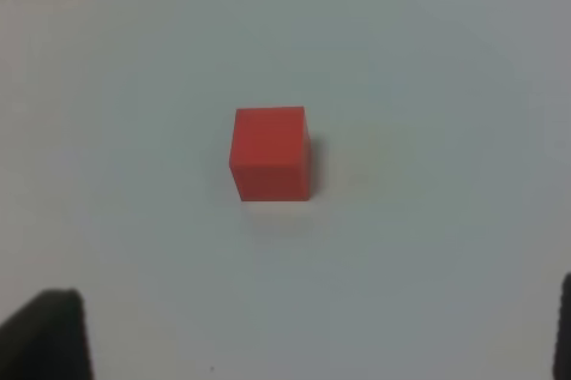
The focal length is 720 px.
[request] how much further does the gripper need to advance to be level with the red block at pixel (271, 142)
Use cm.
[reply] 27 cm
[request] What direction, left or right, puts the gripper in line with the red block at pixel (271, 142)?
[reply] Left
